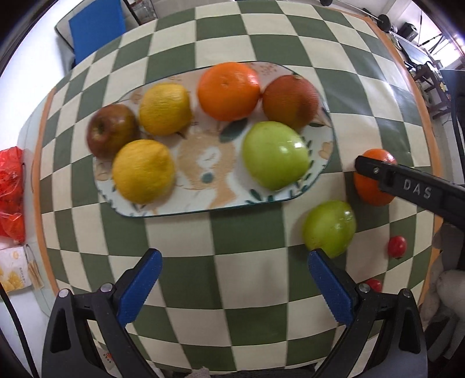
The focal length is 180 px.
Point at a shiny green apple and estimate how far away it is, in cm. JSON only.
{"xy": [275, 153], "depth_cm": 12.6}
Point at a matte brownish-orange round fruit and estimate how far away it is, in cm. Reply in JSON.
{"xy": [290, 100], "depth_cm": 12.2}
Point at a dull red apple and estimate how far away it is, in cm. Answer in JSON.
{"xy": [112, 130], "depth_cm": 13.0}
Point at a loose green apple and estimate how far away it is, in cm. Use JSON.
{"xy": [330, 225], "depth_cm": 13.6}
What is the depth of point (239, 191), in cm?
16.6
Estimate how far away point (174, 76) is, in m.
0.160
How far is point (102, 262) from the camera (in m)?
0.196
